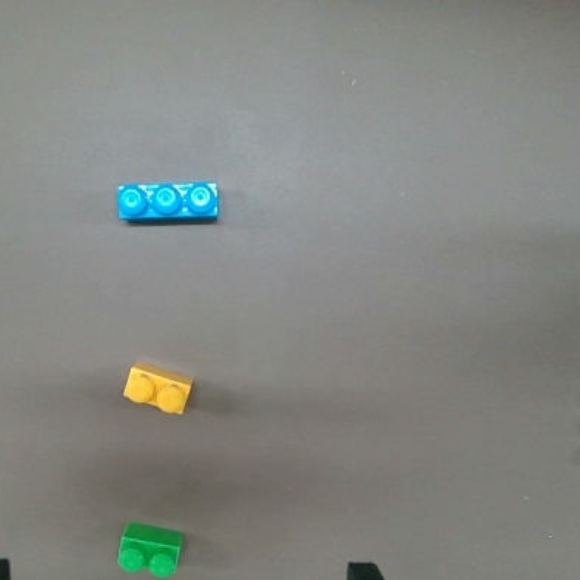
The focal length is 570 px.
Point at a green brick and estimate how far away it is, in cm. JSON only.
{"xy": [149, 546], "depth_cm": 59.6}
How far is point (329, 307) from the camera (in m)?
0.59
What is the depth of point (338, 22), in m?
0.54
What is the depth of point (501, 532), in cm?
63.6
